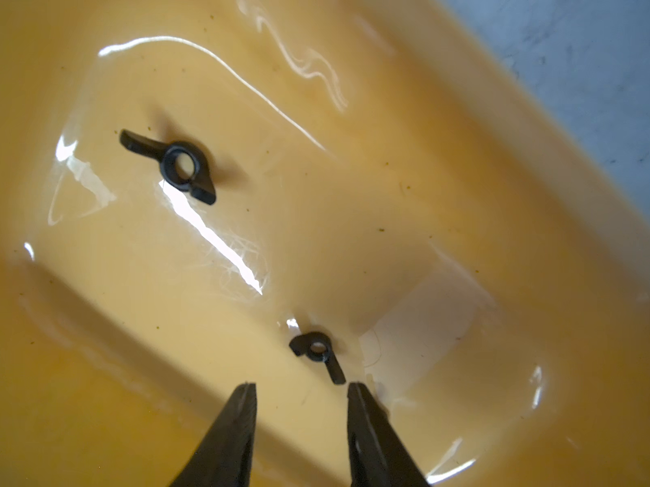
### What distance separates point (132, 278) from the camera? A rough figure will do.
Maybe 11 centimeters.

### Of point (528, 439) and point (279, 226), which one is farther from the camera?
That's point (528, 439).

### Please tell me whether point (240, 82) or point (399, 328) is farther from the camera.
point (399, 328)

